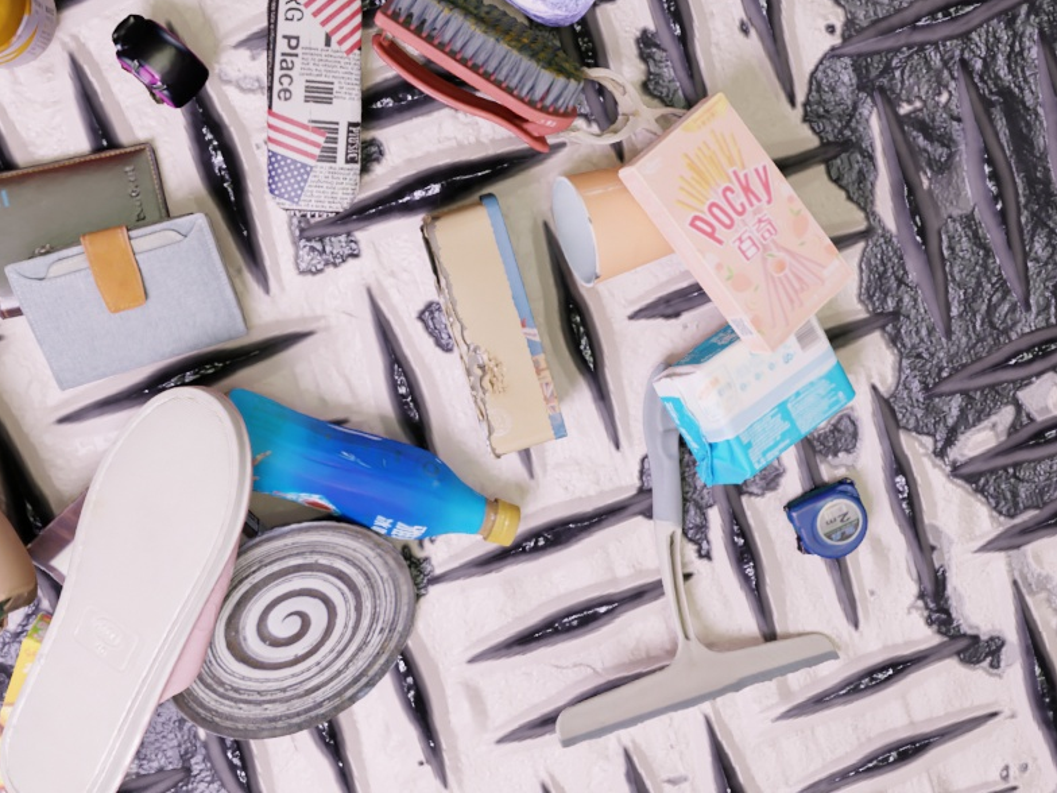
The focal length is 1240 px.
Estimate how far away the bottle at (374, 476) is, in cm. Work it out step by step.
Edges: (247, 435), (518, 528)
True size ≈ 19.5 cm
Apparent size = √((518 - 247)² + (528 - 435)²) = 287 px
Distance = focal length · true size / apparent size = 1240 · 19.5 / 287 = 84.3 cm
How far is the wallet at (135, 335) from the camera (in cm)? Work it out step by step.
Edges: (29, 328), (226, 269)
True size ≈ 13.3 cm
Apparent size = √((226 - 29)² + (328 - 269)²) = 206 px
Distance = focal length · true size / apparent size = 1240 · 13.3 / 206 = 80.1 cm
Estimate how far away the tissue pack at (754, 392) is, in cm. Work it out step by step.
Edges: (683, 439), (830, 341)
True size ≈ 12.5 cm
Apparent size = √((830 - 683)² + (439 - 341)²) = 177 px
Distance = focal length · true size / apparent size = 1240 · 12.5 / 177 = 87.6 cm
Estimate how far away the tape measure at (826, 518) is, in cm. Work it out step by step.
Edges: (816, 486), (843, 558)
True size ≈ 5.7 cm
Apparent size = √((843 - 816)² + (558 - 486)²) = 77 px
Distance = focal length · true size / apparent size = 1240 · 5.7 / 77 = 91.8 cm
